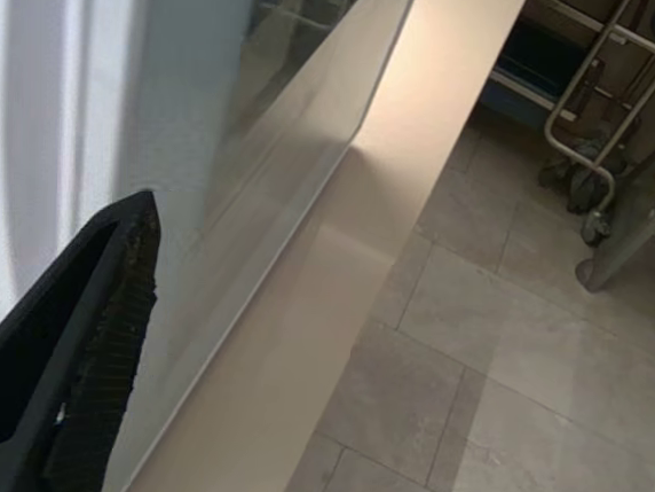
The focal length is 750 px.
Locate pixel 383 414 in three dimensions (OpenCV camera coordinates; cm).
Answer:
(12.6, 38.7, 171.0)

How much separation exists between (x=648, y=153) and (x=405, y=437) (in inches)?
50.24

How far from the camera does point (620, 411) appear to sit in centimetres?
195.5

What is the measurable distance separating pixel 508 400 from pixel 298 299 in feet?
4.909

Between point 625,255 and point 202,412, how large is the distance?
1.997 metres

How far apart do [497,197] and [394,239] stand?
1869mm

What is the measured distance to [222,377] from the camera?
0.426m

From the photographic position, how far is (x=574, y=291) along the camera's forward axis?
2193 millimetres

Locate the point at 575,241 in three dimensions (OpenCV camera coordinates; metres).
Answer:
(0.783, -0.014, 2.340)

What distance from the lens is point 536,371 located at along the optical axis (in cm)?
194.5

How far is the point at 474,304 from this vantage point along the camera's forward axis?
202.3 cm

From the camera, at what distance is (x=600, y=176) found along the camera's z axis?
2308 millimetres

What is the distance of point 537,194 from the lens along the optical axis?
242.9cm

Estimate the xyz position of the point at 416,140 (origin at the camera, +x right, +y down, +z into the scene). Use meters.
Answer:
(0.075, -0.090, 0.638)

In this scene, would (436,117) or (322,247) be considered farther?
(436,117)

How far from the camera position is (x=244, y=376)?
1.410 ft

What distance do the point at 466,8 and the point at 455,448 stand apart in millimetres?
1158

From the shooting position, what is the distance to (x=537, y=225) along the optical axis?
2328mm

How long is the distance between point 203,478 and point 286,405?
0.065 meters
